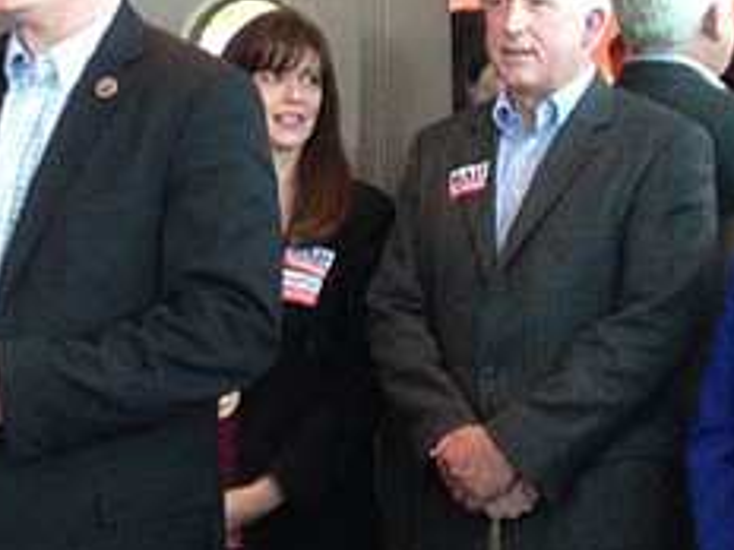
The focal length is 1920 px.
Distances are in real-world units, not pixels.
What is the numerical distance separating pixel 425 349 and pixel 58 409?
1.10 m

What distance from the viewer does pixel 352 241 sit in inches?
139

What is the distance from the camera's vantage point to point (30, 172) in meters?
2.42

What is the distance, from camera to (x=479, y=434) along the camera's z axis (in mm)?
3022

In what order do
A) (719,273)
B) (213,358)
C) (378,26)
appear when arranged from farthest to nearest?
1. (378,26)
2. (719,273)
3. (213,358)

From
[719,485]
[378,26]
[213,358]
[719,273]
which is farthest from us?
[378,26]

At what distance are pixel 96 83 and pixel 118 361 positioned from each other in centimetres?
38

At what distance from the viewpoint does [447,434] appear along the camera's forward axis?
3.10m

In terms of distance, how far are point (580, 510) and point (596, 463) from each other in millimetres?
80

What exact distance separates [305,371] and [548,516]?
0.60m

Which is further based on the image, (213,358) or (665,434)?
(665,434)

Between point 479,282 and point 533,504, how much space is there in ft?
1.26

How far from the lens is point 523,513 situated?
3069 millimetres

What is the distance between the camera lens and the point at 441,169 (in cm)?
337

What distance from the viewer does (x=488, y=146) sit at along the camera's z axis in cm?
331

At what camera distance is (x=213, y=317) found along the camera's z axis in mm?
2300

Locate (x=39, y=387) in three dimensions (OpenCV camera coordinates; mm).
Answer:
(-374, 129, 2215)

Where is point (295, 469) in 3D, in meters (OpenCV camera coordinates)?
(-0.12, 0.34, 3.35)

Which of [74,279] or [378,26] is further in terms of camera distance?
[378,26]

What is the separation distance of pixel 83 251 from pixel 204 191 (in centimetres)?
16

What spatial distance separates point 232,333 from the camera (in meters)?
2.32

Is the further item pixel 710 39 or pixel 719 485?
pixel 710 39

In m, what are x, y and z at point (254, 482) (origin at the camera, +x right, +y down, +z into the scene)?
(-0.19, 0.36, 3.35)
